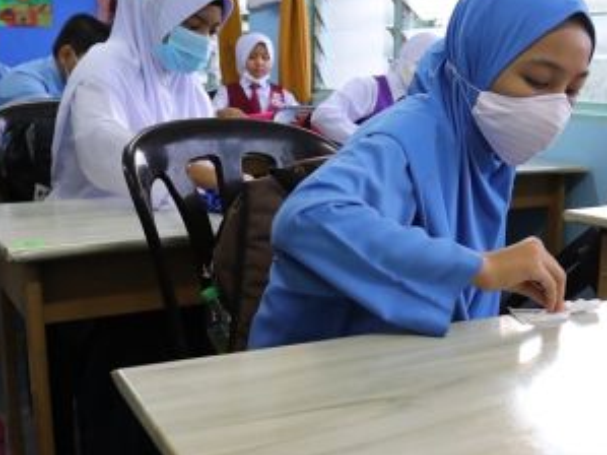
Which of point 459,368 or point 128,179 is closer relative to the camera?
point 459,368

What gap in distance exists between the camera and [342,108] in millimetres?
3370

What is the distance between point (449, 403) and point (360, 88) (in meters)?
2.83

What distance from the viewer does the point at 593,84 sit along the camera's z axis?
121 inches

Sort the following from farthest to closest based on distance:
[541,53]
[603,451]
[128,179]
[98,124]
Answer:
[98,124] → [128,179] → [541,53] → [603,451]

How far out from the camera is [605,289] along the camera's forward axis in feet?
6.34

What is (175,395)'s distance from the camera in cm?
75

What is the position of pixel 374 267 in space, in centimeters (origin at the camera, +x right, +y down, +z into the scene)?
(9, 5, 94)

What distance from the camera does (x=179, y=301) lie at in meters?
1.71

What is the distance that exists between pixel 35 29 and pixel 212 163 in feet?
21.6

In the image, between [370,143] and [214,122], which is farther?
[214,122]

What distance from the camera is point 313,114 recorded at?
3.49 m

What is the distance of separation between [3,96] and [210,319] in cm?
239

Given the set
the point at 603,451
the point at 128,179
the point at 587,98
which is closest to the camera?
the point at 603,451

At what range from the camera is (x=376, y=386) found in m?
0.76

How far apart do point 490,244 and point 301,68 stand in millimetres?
3909

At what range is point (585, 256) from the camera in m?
2.09

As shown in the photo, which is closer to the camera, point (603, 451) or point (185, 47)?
point (603, 451)

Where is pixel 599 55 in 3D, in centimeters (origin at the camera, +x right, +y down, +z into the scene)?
(120, -69, 301)

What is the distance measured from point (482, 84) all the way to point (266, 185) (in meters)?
0.38

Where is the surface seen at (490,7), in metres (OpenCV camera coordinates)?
(0.26, -0.31, 1.07)

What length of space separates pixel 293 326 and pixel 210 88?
5177mm

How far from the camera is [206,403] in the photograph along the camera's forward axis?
0.73 m
